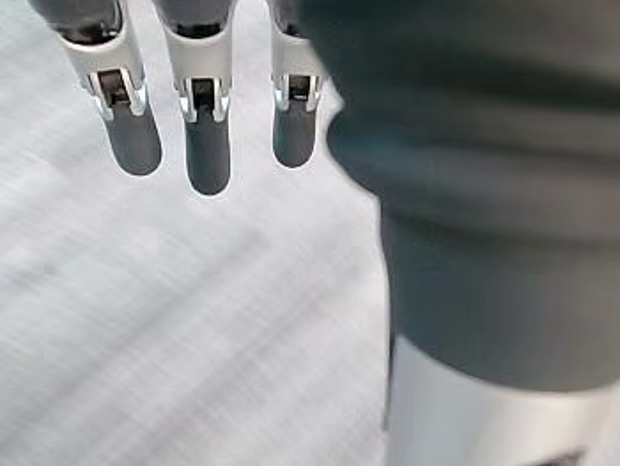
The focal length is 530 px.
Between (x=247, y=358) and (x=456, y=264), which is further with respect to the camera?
(x=247, y=358)

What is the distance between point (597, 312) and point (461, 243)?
0.014 meters

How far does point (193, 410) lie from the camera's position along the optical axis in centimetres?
57.0

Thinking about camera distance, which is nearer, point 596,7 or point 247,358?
point 596,7

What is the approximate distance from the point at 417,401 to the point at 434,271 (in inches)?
0.65

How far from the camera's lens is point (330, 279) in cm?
68.4

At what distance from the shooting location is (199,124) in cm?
16.7

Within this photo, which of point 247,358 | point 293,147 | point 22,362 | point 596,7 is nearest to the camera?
point 596,7

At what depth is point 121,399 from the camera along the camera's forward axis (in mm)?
540

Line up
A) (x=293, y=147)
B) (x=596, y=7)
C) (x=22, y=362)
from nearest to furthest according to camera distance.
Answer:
(x=596, y=7), (x=293, y=147), (x=22, y=362)

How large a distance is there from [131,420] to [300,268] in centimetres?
26.9

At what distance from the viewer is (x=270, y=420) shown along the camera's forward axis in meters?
0.601

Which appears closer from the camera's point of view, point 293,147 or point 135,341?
point 293,147

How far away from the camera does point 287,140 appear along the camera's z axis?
0.545ft

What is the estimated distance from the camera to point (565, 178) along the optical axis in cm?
5.0

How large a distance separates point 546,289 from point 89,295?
22.20 inches

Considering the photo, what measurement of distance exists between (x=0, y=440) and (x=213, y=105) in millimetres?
485

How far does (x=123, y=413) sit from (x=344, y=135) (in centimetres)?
56.0

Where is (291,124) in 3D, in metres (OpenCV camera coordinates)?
(-0.006, -0.032, 0.161)

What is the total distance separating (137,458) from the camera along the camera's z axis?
0.533m

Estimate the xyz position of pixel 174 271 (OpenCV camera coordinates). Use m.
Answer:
(-0.156, 0.044, 0.595)

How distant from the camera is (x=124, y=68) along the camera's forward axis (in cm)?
13.5

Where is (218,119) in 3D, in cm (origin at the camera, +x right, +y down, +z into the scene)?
(-3.0, -3.6, 17.0)
